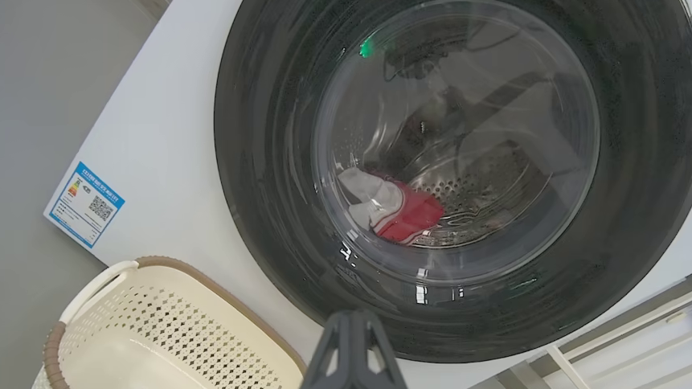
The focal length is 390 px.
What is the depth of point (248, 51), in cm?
33.9
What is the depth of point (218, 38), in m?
0.360
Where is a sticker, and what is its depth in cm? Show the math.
Position in the image: (88, 204)
Opposite edges: (63, 189), (110, 222)
Size in the image = √((110 − 63)² + (222 − 189)²) = 57 px
Actual size ≈ 6.6 cm
Depth = focal length × actual size ÷ size in the image = 390 × 6.6 ÷ 57 = 45.2 cm
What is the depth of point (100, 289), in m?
0.409
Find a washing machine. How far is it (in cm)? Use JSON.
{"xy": [548, 104], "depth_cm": 36.9}
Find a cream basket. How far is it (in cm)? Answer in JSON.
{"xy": [166, 385], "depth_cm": 51.5}
